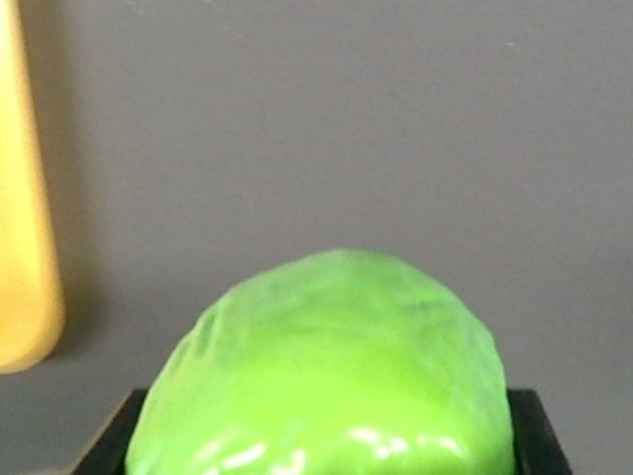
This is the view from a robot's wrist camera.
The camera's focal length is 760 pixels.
Q: Let me know the depth of the point at (530, 125).
1. 645 mm
2. 410 mm
A: 2
Q: Depth to the point at (491, 135), please.
1. 413 mm
2. 610 mm
A: 1
Q: Compute the depth of the apple at (322, 446) in camera coordinates.
1. 164 mm
2. 114 mm
3. 80 mm
A: 2
Q: Work out whether the point at (269, 353) or the point at (164, 162) is the more distant one.
1. the point at (269, 353)
2. the point at (164, 162)
A: 2
Q: How far into the scene is the point at (26, 201), counting from the camera?
1. 206 mm
2. 291 mm
3. 411 mm
A: 3
Q: Could you check if the point at (595, 472) is closer to the camera than 200 mm?
1. Yes
2. No
A: 2
